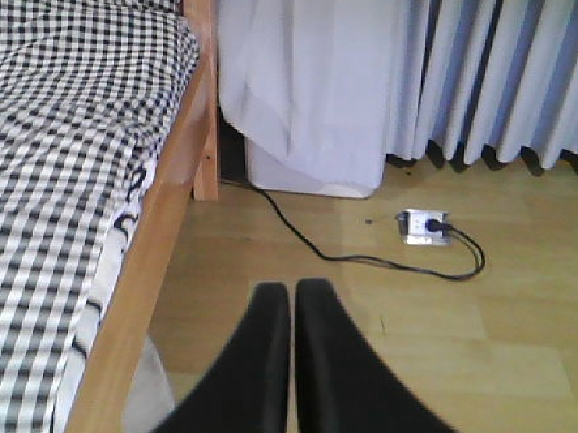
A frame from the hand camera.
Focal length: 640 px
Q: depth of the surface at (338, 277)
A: 144.7 centimeters or so.
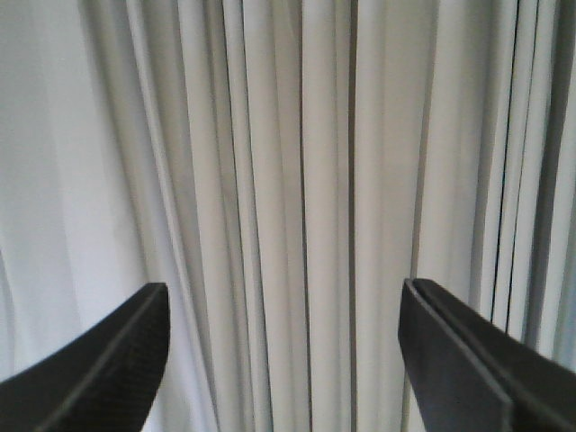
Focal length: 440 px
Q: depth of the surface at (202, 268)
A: 103.6 centimeters or so.
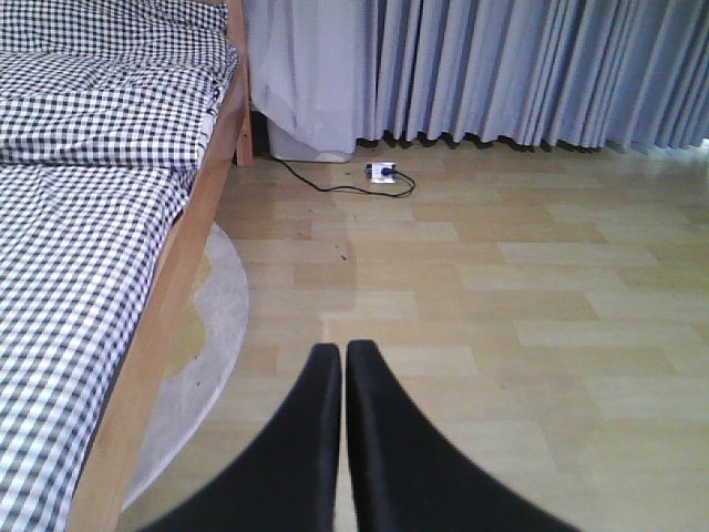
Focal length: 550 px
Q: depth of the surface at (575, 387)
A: 132.4 centimeters or so.
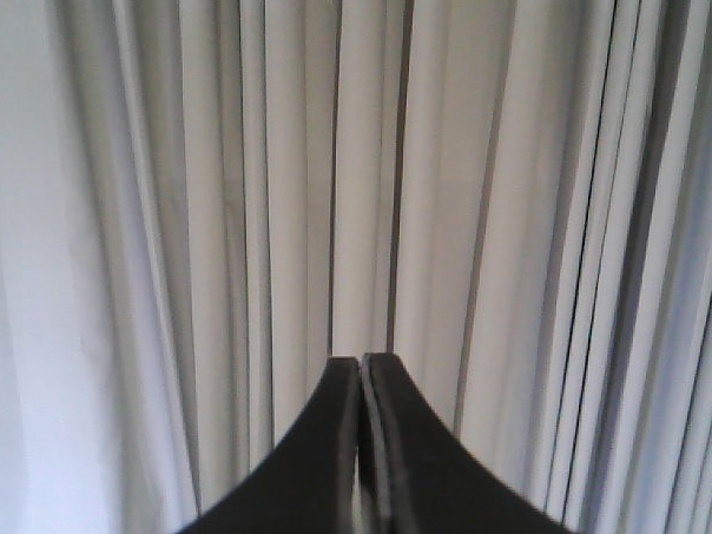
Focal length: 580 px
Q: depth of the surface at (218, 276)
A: 101.1 centimeters or so.
